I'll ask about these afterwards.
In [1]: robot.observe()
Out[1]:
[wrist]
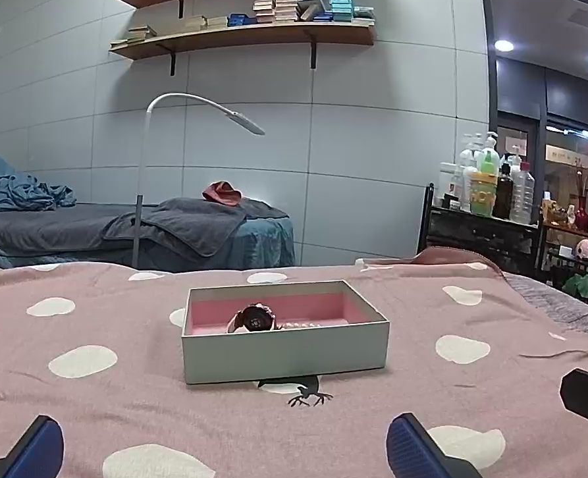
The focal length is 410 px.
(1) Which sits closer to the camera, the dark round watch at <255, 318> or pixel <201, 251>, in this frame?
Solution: The dark round watch at <255, 318> is in front.
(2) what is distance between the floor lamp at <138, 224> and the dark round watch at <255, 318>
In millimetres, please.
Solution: My estimate is 651 millimeters.
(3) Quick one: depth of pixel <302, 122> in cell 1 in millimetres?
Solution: 1687 millimeters, roughly.
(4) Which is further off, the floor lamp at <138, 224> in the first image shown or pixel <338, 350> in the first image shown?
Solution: The floor lamp at <138, 224> in the first image shown lies farther out.
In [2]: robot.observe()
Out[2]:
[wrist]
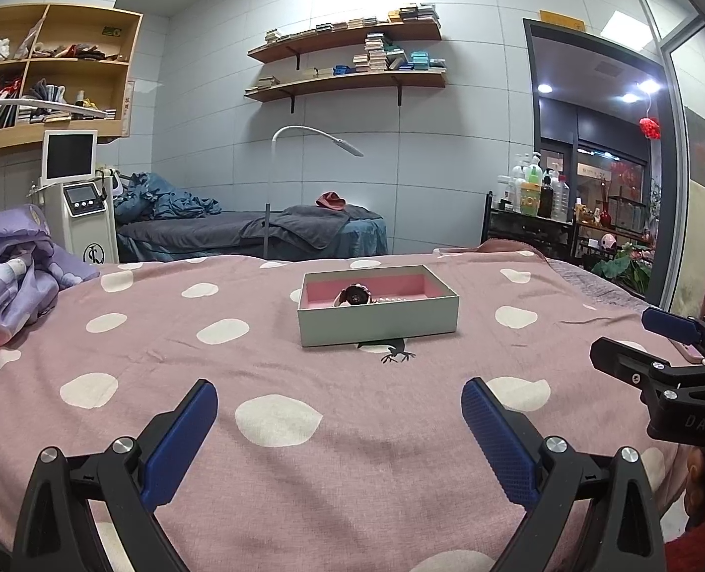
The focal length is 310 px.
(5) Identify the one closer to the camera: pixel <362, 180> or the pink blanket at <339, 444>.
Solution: The pink blanket at <339, 444> is nearer the lens.
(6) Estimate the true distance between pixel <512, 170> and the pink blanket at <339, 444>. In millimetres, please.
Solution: That's roughly 1595 millimeters.
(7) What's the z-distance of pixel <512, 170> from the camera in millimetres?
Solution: The depth is 1349 millimeters.
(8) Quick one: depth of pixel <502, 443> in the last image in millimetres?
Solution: I'd estimate 75 millimeters.
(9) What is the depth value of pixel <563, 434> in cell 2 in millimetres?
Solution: Pixel <563, 434> in cell 2 sits about 181 millimeters away.
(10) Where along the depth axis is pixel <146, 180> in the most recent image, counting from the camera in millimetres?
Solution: Approximately 1596 millimeters.
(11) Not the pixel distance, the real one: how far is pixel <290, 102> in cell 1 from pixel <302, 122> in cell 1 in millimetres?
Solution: It's about 103 millimeters.
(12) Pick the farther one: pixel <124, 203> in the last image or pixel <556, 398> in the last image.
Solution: Looks like pixel <124, 203> in the last image.
